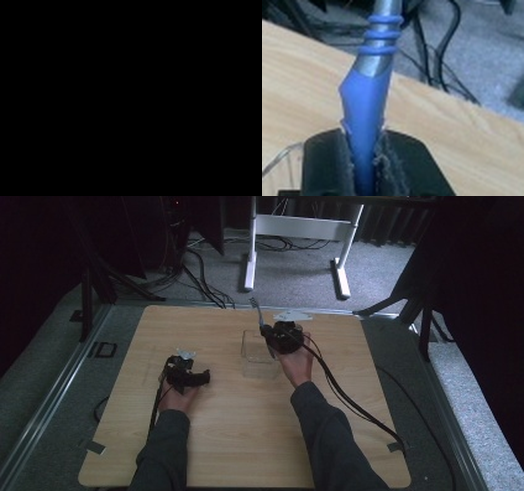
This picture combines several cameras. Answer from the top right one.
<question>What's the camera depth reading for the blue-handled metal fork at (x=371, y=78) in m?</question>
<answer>0.10 m</answer>
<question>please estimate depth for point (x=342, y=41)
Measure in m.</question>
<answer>1.59 m</answer>
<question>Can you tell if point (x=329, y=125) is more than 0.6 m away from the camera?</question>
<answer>no</answer>
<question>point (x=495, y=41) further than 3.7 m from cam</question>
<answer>no</answer>
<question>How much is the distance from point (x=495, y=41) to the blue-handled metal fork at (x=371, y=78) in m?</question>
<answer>1.64 m</answer>
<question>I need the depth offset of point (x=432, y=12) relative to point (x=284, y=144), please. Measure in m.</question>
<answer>1.48 m</answer>
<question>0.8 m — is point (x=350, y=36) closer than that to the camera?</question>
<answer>no</answer>
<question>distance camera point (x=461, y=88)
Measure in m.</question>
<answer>1.45 m</answer>
